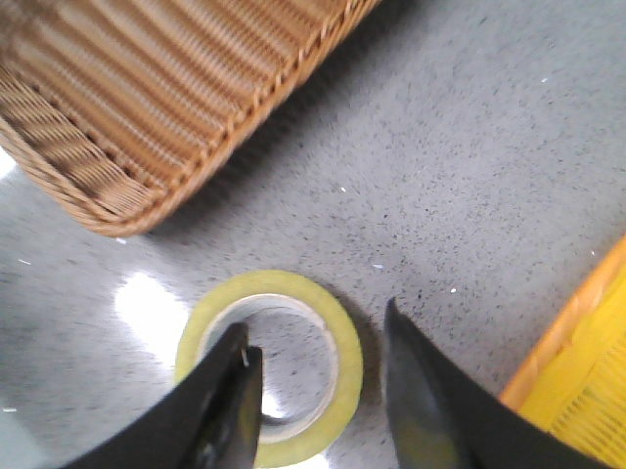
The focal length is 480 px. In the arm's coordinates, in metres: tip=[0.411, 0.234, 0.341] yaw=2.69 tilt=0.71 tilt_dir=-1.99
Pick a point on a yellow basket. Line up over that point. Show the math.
Yellow basket: pixel (568, 388)
Where the gripper would land: (330, 381)
Offset right in the image ≈ 0.137 m
Offset up in the image ≈ -0.005 m
Image right, in the arm's axes = (cos(yaw), sin(yaw)) = (cos(2.69), sin(2.69)) = (-0.900, 0.436)
Image up, in the arm's axes = (-sin(yaw), cos(yaw)) = (-0.436, -0.900)
Move = offset right × image right + offset up × image up = 0.137 × (-0.900, 0.436) + (-0.005) × (-0.436, -0.900) = (-0.121, 0.064) m
New position = tip + move = (0.411, 0.234) + (-0.121, 0.064) = (0.290, 0.298) m
Length of the move = √((-0.121)² + 0.064²) = 0.137 m
Already lined up (within 0.02 m)? 0.137 ≥ 0.02, so no
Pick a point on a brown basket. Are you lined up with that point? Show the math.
Brown basket: pixel (131, 97)
Where the gripper would land: (330, 381)
Offset right in the image ≈ -0.142 m
Offset up in the image ≈ 0.207 m
Image right, in the arm's axes = (cos(yaw), sin(yaw)) = (cos(2.69), sin(2.69)) = (-0.900, 0.436)
Image up, in the arm's axes = (-sin(yaw), cos(yaw)) = (-0.436, -0.900)
Move = offset right × image right + offset up × image up = -0.142 × (-0.900, 0.436) + 0.207 × (-0.436, -0.900) = (0.038, -0.248) m
New position = tip + move = (0.411, 0.234) + (0.038, -0.248) = (0.449, -0.014) m
Length of the move = √(0.038² + (-0.248)²) = 0.251 m
Lined up (within 0.02 m)? 0.251 ≥ 0.02, so no
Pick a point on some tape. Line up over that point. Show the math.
Tape: pixel (250, 292)
Where the gripper would land: (330, 381)
Offset right in the image ≈ -0.046 m
Offset up in the image ≈ 0.051 m
Image right, in the arm's axes = (cos(yaw), sin(yaw)) = (cos(2.69), sin(2.69)) = (-0.900, 0.436)
Image up, in the arm's axes = (-sin(yaw), cos(yaw)) = (-0.436, -0.900)
Move = offset right × image right + offset up × image up = -0.046 × (-0.900, 0.436) + 0.051 × (-0.436, -0.900) = (0.019, -0.066) m
New position = tip + move = (0.411, 0.234) + (0.019, -0.066) = (0.430, 0.168) m
Length of the move = √(0.019² + (-0.066)²) = 0.069 m
Already lined up (within 0.02 m)? 0.069 ≥ 0.02, so no
